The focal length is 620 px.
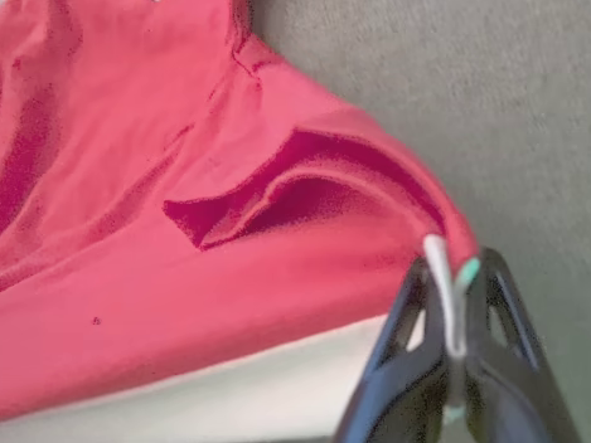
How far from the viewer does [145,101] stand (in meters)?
0.281

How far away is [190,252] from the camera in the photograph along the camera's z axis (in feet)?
0.706

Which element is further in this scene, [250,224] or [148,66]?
[148,66]

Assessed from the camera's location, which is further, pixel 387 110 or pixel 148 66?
pixel 148 66

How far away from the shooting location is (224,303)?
0.190m

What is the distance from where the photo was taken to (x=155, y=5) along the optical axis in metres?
0.286

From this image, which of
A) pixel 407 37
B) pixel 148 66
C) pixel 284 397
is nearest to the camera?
pixel 284 397

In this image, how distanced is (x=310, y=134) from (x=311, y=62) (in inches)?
2.77

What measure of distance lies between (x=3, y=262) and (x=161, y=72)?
0.368ft

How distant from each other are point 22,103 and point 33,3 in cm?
5.0

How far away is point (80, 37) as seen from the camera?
1.035 ft

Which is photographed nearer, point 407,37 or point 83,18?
point 407,37

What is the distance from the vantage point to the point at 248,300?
18.7 centimetres

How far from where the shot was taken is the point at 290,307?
0.178 metres

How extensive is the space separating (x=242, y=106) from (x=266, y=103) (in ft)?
0.055

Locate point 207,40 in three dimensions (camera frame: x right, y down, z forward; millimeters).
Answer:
(-35, -74, 265)

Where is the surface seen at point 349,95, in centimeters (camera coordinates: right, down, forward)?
(2.0, -4.8, 23.6)

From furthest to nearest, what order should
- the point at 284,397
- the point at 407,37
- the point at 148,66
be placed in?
the point at 148,66, the point at 407,37, the point at 284,397

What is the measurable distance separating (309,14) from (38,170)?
0.150 metres

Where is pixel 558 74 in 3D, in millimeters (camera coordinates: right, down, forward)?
(83, -46, 185)

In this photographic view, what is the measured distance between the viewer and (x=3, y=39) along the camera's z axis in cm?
33.8

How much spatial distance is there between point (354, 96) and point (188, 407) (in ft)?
0.387

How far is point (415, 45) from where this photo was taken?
219 millimetres
